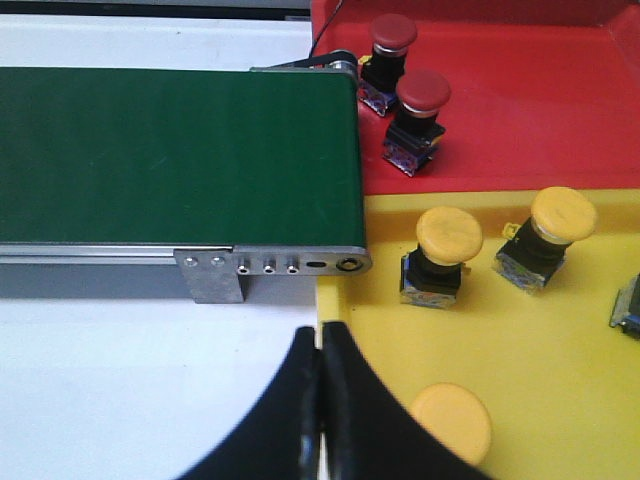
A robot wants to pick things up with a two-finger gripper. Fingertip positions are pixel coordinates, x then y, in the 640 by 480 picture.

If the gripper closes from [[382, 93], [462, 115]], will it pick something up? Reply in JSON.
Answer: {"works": true}

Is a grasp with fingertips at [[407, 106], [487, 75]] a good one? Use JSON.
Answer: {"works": false, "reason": "finger_hits_object"}

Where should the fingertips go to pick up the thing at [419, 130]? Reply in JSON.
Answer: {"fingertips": [[377, 110], [456, 127]]}

